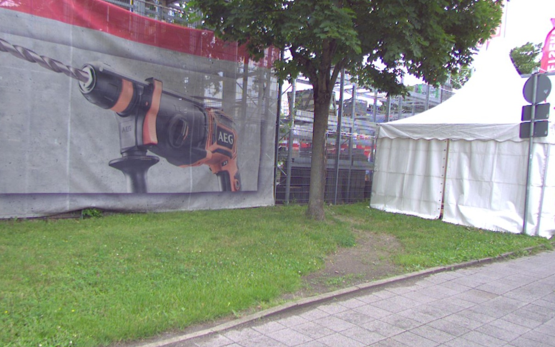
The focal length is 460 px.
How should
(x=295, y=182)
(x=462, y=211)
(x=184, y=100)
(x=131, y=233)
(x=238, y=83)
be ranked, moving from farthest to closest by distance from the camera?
(x=295, y=182) > (x=462, y=211) > (x=238, y=83) > (x=184, y=100) > (x=131, y=233)

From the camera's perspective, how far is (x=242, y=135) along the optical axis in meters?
10.7

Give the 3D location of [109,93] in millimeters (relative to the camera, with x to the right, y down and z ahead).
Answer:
(-3170, -1453, 8289)

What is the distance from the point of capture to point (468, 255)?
7.14 metres

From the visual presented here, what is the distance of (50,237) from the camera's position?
5.95 meters

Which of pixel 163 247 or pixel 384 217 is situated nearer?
pixel 163 247

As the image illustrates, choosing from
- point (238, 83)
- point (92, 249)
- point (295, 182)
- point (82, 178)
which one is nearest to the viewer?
point (92, 249)

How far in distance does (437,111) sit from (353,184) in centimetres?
346

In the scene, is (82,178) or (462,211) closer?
(82,178)

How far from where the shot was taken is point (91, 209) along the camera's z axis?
8.06 m

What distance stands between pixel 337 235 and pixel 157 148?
3947 millimetres

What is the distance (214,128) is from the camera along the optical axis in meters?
10.1

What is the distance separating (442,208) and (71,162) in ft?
29.4

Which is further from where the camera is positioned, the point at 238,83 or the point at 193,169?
the point at 238,83

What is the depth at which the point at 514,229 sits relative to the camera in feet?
34.3

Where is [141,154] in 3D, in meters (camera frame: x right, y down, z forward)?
(-2.72, -0.36, 8.84)

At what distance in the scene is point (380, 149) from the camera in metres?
13.0

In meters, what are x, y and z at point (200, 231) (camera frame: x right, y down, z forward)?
(-1.24, 0.89, 7.20)

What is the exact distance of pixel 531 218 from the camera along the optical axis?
34.1 feet

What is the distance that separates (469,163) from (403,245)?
14.6 ft

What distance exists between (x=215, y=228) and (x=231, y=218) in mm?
1023

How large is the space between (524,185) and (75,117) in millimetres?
9321

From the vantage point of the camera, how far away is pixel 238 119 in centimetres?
1057
